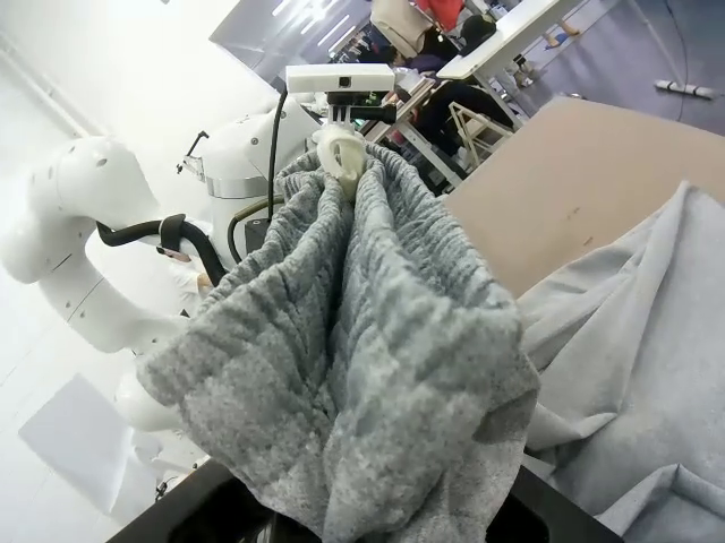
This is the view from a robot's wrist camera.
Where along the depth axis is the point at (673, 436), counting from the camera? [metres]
0.187 m
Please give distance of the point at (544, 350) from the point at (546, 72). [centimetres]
385.8 cm
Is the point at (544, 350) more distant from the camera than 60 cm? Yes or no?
no
